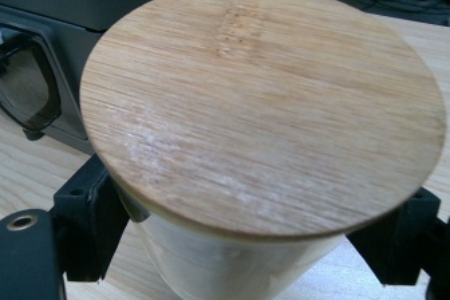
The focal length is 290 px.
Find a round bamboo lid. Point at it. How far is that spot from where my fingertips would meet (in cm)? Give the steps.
Where the fingertips would meet: pixel (227, 156), depth ~ 11.2 cm
Round bamboo lid: pixel (263, 102), depth ~ 6.0 cm
Forward = object depth - fingertip depth = 6.0 - 11.2 = -5.2 cm
Right of the fingertips ~ 0.3 cm
Down from the fingertips ~ -1.4 cm
Distance = sqrt(forward**2 + right**2 + down**2) = sqrt((-5.2)**2 + 0.3**2 + (-1.4)**2) = 5.4 cm
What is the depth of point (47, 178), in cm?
23.4
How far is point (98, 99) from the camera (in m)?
0.060
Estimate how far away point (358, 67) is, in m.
0.066
